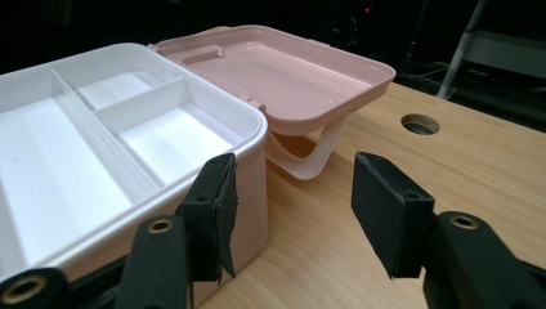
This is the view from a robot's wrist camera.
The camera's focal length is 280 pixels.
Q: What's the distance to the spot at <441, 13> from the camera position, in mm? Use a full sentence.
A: The depth of the spot at <441, 13> is 1688 mm.
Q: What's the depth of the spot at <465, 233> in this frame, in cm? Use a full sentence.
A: The distance from the camera to the spot at <465, 233> is 6.1 cm.
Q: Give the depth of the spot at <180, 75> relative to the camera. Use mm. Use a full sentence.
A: Relative to the camera, the spot at <180, 75> sits at a depth of 234 mm.
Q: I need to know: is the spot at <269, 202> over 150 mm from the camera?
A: Yes
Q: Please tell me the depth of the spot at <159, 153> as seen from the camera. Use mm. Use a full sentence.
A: From the viewpoint of this photo, the spot at <159, 153> is 190 mm away.
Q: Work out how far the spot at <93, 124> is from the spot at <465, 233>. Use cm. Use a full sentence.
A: The spot at <93, 124> and the spot at <465, 233> are 21.4 cm apart.
